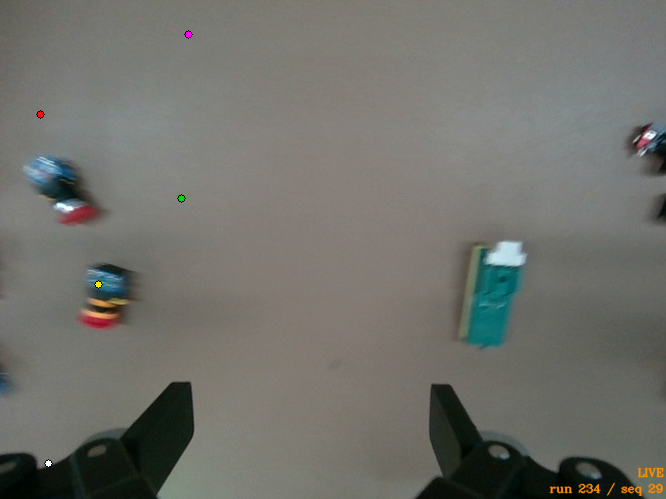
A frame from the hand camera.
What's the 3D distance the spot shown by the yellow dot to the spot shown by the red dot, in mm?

212

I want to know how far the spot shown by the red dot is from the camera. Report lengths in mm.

473

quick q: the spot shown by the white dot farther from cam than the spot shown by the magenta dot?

Yes

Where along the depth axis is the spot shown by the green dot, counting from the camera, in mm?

490

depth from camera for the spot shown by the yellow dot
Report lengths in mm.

479

